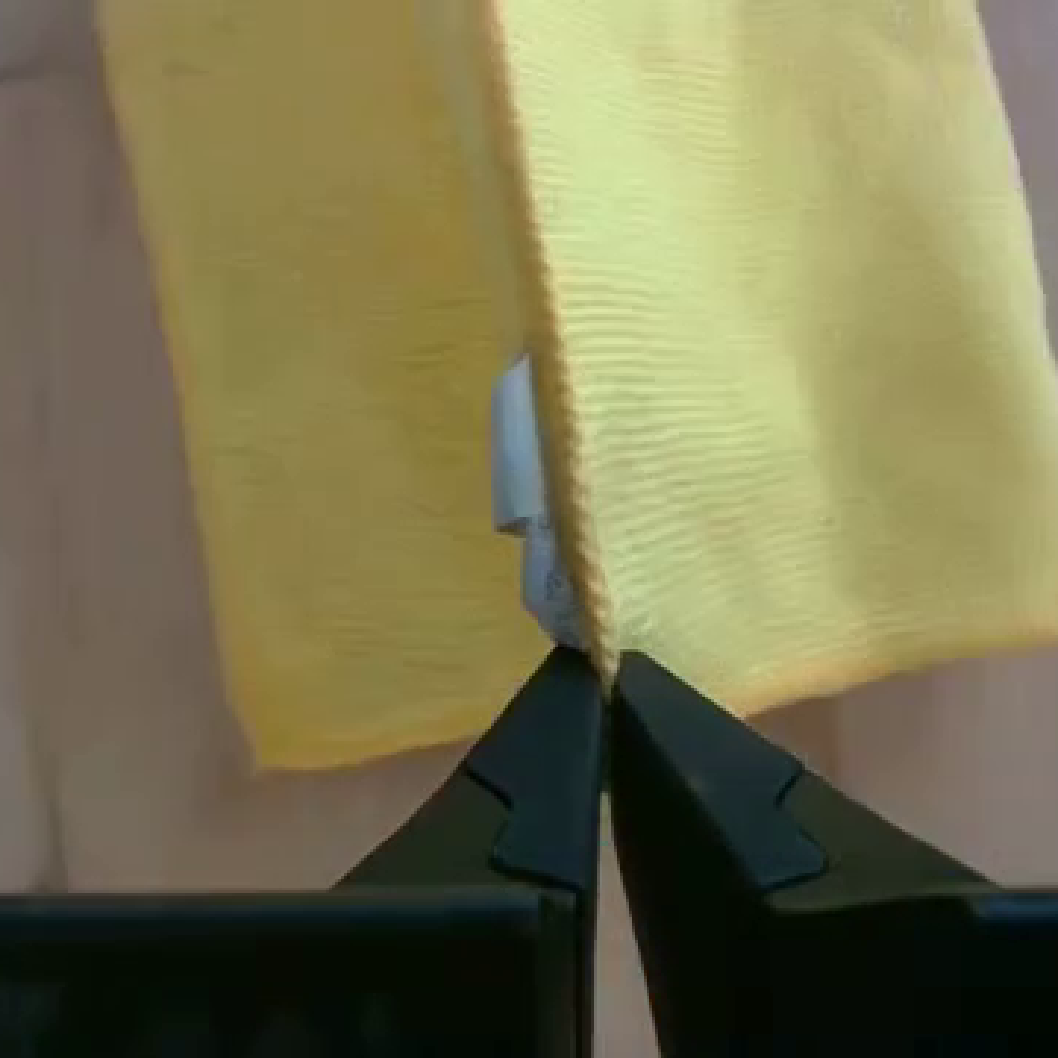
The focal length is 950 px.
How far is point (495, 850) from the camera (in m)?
0.062
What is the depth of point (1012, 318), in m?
0.152
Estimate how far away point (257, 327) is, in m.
0.176
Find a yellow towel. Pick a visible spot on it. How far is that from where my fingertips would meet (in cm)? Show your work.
Where the fingertips would meet: pixel (625, 690), depth ~ 10.9 cm
Yellow towel: pixel (938, 524), depth ~ 14.7 cm
Forward = object depth - fingertip depth = 14.7 - 10.9 = 3.8 cm
Right of the fingertips ~ 5.3 cm
Down from the fingertips ~ -1.9 cm
Distance = sqrt(forward**2 + right**2 + down**2) = sqrt(3.8**2 + 5.3**2 + (-1.9)**2) = 6.8 cm
